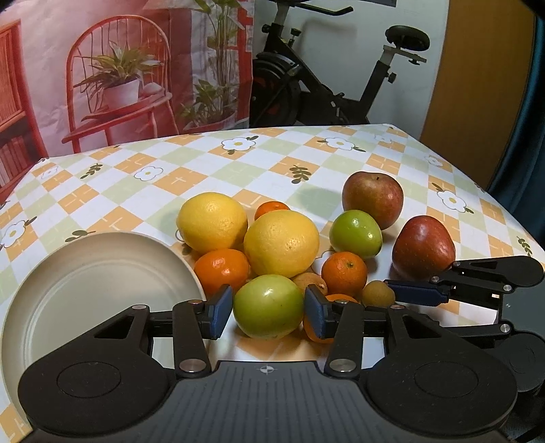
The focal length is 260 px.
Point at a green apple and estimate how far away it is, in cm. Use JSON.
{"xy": [267, 305], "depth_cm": 15.0}
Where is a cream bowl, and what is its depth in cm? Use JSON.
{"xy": [85, 283], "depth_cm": 18.9}
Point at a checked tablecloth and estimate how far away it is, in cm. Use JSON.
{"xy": [279, 159], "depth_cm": 37.6}
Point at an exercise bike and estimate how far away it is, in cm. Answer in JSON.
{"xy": [306, 85], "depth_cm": 115.1}
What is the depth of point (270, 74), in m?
1.180
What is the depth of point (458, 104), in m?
0.575
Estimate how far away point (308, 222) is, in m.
0.202
